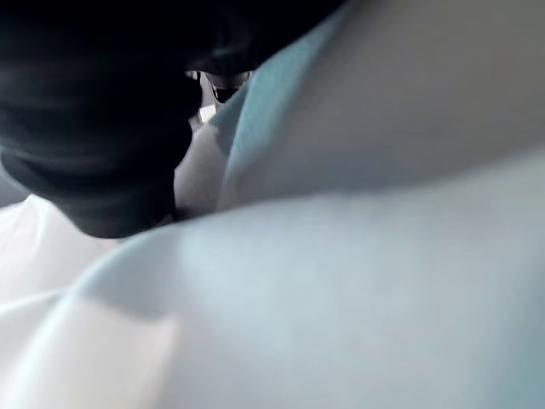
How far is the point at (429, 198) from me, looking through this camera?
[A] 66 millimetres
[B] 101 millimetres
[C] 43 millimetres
[B]
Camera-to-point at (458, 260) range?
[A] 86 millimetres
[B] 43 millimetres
[A]
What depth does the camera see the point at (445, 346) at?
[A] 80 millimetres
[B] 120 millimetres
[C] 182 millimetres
[A]
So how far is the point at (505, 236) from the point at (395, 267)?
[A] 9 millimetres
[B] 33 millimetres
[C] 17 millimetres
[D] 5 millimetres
[B]
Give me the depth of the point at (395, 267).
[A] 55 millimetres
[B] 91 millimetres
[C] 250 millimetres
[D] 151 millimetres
[B]
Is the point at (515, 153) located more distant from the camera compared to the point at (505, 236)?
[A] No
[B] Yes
[B]
